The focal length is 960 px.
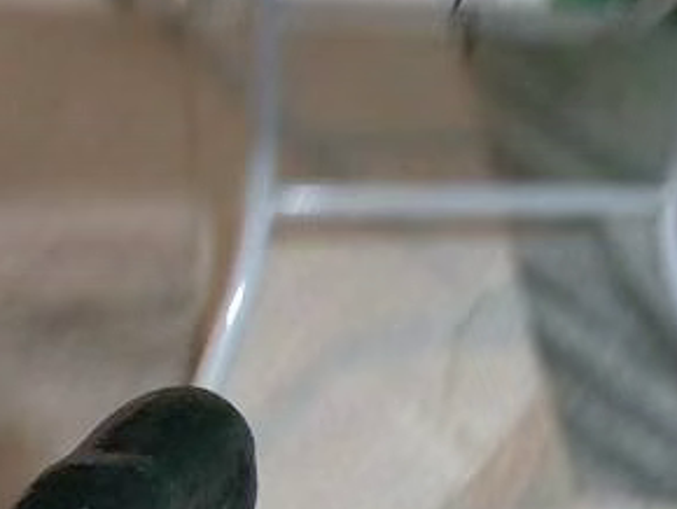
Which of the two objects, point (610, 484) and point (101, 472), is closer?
point (101, 472)

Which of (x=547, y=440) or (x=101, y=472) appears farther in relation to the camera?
(x=547, y=440)

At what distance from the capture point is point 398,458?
795 mm

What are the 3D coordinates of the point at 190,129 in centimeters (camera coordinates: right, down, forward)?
(-13.8, -11.7, 95.5)

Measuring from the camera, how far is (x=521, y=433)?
81.6 cm

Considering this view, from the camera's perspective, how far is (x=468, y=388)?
0.836 meters

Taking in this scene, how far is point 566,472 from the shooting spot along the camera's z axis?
31.50 inches

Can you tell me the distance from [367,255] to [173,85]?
0.847 ft

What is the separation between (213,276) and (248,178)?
138mm

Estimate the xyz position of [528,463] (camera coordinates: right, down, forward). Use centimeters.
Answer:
(16.3, 17.9, 80.2)

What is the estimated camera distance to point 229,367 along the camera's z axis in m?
0.777

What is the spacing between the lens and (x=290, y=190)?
84.3cm

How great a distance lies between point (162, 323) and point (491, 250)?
1.018 feet

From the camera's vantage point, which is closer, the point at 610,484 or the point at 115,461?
the point at 115,461

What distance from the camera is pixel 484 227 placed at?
93.0 cm

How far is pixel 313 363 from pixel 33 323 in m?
0.238

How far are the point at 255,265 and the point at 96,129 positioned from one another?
25.9cm

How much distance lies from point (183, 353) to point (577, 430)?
350mm

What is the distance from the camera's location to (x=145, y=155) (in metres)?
0.936

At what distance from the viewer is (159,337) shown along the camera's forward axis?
0.845 meters

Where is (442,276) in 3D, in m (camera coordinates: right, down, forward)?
(0.097, 0.020, 0.894)
